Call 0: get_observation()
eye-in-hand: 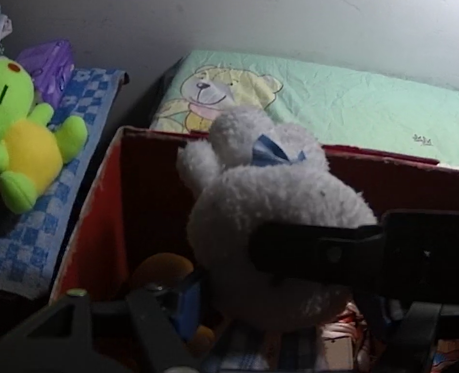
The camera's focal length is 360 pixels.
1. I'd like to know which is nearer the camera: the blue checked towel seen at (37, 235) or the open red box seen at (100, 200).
the open red box
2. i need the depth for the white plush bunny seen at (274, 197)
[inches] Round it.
5 inches
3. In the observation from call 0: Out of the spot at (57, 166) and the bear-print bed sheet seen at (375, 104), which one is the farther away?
the bear-print bed sheet seen at (375, 104)
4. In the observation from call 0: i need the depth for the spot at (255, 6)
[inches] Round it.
22 inches
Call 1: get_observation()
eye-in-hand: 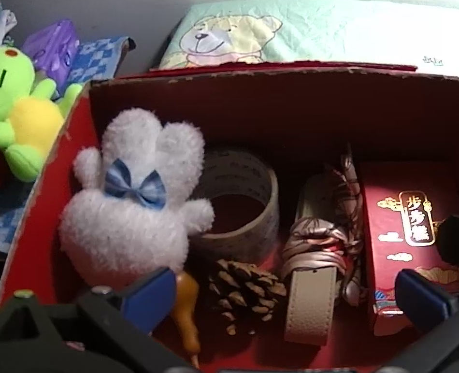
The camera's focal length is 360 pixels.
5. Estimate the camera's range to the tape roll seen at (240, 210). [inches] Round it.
12 inches
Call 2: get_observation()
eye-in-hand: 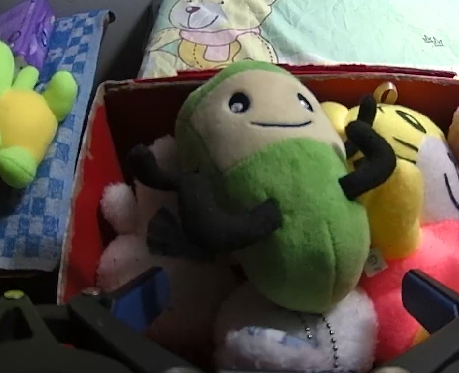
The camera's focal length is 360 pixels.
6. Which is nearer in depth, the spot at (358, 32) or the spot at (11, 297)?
the spot at (11, 297)
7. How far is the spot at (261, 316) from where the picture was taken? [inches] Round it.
6 inches
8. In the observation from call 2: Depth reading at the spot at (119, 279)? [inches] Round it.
7 inches
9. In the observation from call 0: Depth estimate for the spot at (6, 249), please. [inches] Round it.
13 inches
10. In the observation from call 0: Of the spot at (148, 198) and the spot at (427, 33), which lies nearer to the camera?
the spot at (148, 198)
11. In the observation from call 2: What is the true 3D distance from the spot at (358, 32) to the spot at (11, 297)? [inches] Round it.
19 inches
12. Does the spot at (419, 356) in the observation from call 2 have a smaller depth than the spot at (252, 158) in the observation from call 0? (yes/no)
yes
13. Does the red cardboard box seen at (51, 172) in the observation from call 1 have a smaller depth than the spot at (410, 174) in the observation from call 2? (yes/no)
no
